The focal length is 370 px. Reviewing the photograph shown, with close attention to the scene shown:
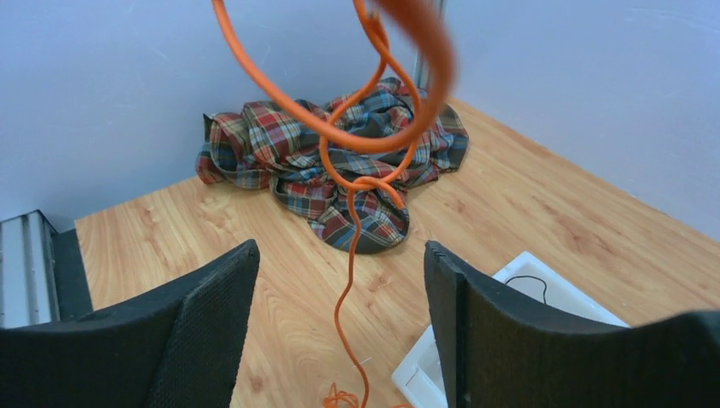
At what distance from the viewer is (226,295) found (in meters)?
0.110

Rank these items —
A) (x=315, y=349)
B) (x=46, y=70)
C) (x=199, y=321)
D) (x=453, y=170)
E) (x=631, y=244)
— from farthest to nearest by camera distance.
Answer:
(x=453, y=170) → (x=631, y=244) → (x=46, y=70) → (x=315, y=349) → (x=199, y=321)

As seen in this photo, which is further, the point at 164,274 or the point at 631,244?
the point at 631,244

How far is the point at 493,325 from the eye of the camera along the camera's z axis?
0.248 feet

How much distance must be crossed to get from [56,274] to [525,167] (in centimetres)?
69.0

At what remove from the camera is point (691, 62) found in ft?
1.466

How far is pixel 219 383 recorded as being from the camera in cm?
10.6

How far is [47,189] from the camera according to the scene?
1.642 feet

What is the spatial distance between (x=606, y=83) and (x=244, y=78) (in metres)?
0.544

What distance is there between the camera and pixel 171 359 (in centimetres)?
7.8

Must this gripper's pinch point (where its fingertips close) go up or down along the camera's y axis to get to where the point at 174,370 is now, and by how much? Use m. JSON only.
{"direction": "down", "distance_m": 0.017}

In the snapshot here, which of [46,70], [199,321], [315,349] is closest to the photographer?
[199,321]

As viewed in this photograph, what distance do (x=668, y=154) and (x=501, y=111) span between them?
10.63 inches

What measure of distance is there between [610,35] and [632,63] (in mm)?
50

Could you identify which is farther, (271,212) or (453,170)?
(453,170)

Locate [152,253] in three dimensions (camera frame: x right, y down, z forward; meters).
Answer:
(-0.260, 0.066, 0.462)

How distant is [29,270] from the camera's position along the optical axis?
44.4cm

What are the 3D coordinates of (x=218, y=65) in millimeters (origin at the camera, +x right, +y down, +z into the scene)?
(-204, -203, 537)

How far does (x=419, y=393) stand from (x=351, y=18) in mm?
573

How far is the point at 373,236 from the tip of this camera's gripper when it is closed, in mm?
310

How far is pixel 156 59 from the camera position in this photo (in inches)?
19.14

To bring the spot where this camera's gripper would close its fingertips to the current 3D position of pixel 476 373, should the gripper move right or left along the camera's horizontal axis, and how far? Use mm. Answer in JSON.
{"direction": "right", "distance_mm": 34}

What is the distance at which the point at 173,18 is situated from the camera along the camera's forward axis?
47.1 cm

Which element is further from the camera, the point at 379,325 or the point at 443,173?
the point at 443,173

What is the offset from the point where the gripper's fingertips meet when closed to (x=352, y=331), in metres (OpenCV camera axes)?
(0.002, 0.119, 0.243)

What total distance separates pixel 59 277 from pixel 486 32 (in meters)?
0.753

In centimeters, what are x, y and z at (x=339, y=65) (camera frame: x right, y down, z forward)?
(-3.2, -24.8, 66.3)
